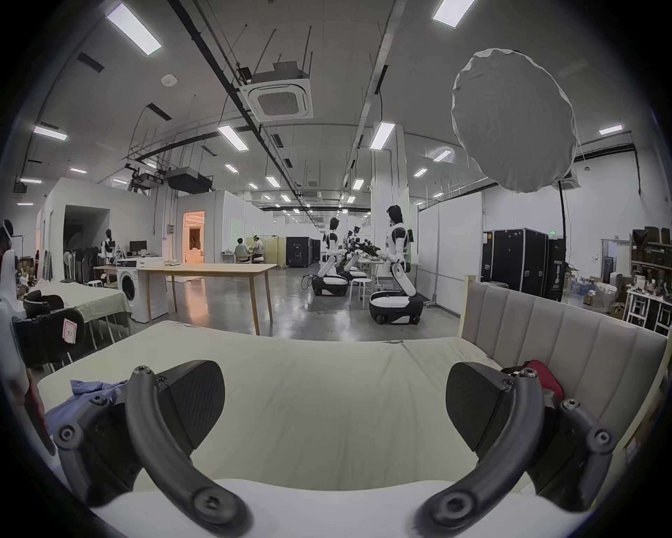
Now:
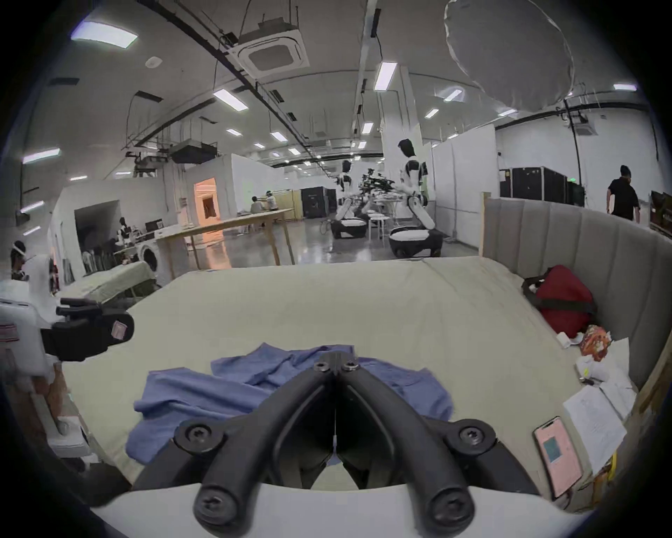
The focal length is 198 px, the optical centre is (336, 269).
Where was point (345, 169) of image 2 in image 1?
[333, 227]
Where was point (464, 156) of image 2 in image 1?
[449, 222]
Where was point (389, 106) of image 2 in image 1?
[381, 165]
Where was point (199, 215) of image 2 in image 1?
[184, 245]
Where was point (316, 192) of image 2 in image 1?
[302, 242]
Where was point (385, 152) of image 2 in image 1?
[372, 208]
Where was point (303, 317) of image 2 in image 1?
[283, 411]
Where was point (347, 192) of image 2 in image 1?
[332, 249]
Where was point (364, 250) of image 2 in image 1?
[344, 311]
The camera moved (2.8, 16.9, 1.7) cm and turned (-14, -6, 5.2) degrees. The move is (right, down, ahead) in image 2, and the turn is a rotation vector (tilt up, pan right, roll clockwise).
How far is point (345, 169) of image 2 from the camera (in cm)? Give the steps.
In image 1: (333, 227)
Lens distortion: too large to triangulate
Depth by eye ~ 354.6 cm
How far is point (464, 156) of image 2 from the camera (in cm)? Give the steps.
In image 1: (449, 222)
Lens distortion: too large to triangulate
Depth by eye ~ 225.6 cm
